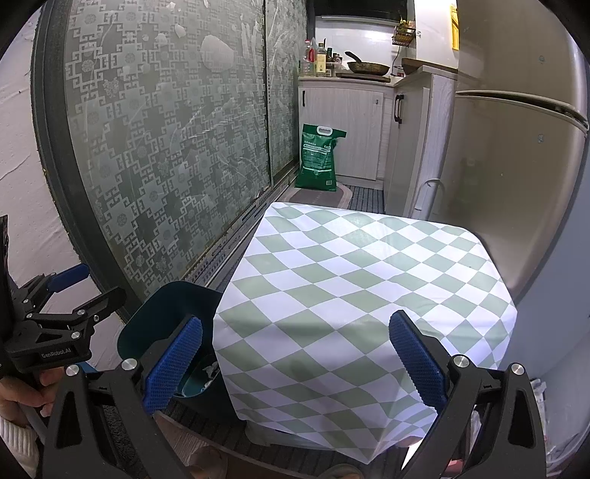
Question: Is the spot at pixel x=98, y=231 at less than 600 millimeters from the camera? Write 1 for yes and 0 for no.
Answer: 1

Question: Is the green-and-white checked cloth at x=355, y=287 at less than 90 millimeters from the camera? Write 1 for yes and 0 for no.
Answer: 0

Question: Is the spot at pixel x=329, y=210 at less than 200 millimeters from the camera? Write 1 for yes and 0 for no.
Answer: 0

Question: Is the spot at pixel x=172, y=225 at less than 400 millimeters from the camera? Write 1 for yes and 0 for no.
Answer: 0

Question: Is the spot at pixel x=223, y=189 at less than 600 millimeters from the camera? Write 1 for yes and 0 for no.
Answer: 0

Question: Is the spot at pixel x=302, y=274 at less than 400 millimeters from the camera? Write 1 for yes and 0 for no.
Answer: 1

